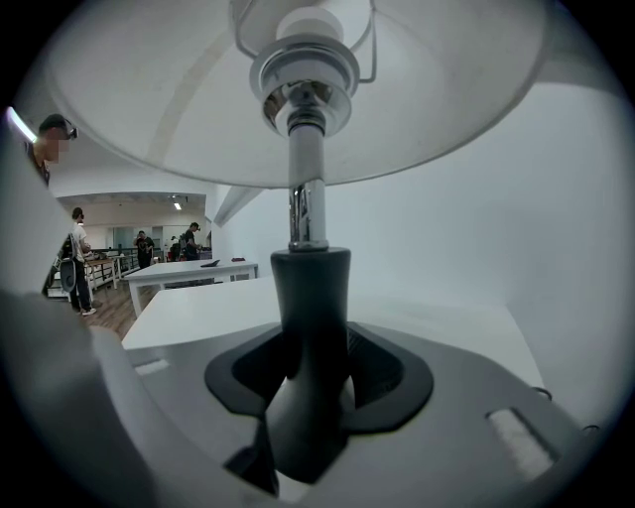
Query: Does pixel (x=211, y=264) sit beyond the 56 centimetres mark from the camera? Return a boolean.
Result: True
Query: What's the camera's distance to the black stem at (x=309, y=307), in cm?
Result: About 6.8 centimetres.
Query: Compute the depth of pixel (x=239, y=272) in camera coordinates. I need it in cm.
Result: I'd estimate 108.1 centimetres.
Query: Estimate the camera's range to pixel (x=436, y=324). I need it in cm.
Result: Estimated at 22.0 centimetres.
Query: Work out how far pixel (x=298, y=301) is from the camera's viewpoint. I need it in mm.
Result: Pixel (x=298, y=301) sits about 69 millimetres away.
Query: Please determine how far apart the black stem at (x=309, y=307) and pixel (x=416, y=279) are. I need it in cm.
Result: ~35.1 centimetres
